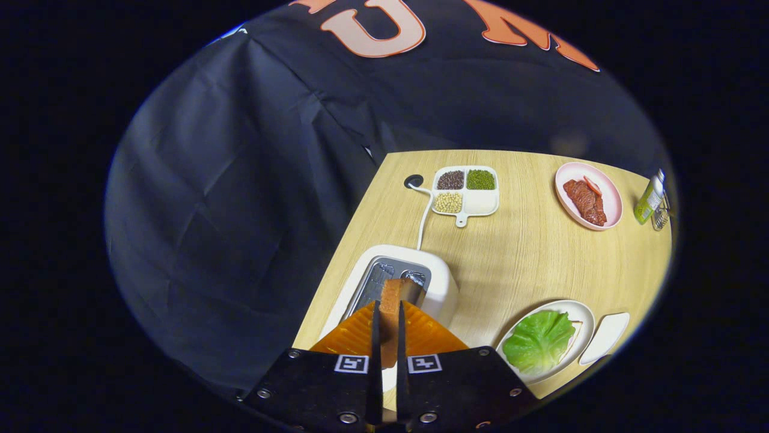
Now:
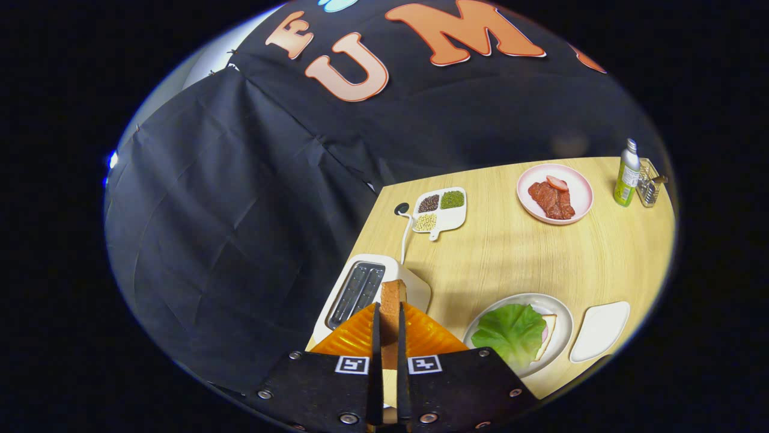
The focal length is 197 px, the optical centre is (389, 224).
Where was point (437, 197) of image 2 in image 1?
[461, 174]
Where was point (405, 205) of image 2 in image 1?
[417, 178]
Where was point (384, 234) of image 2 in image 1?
[391, 211]
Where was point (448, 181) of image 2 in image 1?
[472, 158]
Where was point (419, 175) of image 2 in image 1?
[429, 146]
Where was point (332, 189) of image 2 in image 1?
[323, 152]
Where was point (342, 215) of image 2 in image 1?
[333, 182]
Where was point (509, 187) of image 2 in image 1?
[543, 178]
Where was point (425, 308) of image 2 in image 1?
[452, 307]
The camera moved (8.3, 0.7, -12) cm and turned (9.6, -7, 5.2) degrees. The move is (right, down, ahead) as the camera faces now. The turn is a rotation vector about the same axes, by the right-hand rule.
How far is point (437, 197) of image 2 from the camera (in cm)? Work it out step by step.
Same point in image 1: (461, 174)
Lens distortion: too large to triangulate
Depth by eye: about 57.8 cm
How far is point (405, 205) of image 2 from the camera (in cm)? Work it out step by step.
Same point in image 1: (417, 178)
Lens distortion: too large to triangulate
Depth by eye: about 66.1 cm
